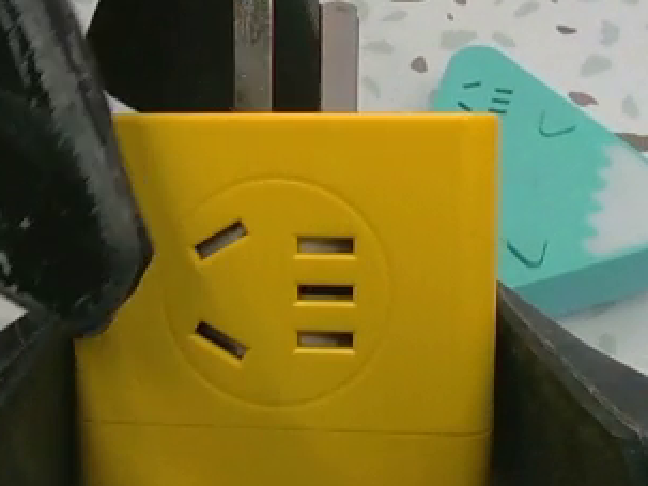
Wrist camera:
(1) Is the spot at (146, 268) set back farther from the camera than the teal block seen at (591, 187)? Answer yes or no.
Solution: No.
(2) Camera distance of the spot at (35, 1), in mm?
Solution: ~80 millimetres.
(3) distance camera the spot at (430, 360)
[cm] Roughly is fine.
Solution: ~11 centimetres.
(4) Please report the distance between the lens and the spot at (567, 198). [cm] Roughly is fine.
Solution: ~33 centimetres.
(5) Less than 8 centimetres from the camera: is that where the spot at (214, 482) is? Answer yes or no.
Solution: No.
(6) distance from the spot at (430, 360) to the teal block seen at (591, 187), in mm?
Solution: ~236 millimetres.
